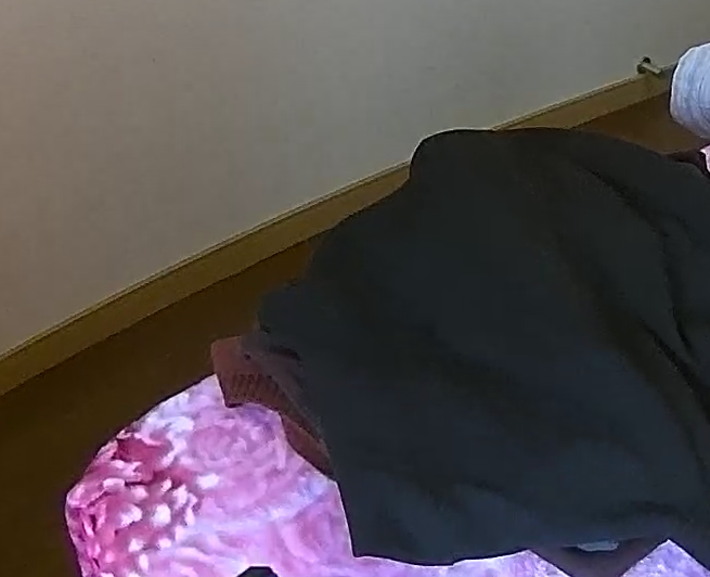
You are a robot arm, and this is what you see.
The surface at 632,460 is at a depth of forty-five centimetres.
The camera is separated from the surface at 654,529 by forty-four centimetres.
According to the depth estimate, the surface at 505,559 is forty-seven centimetres from the camera.
